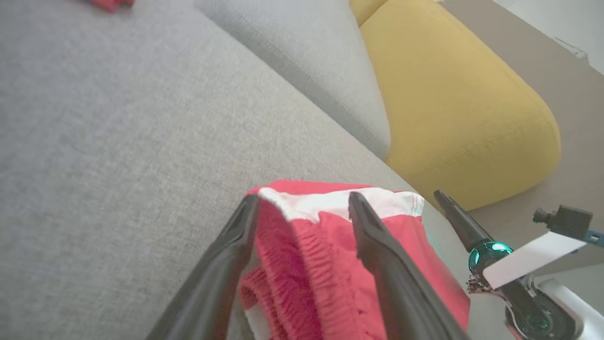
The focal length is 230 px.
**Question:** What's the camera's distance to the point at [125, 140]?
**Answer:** 12.3 cm.

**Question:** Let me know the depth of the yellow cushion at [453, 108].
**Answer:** 61.2 cm.

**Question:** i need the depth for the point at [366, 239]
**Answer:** 8.1 cm.

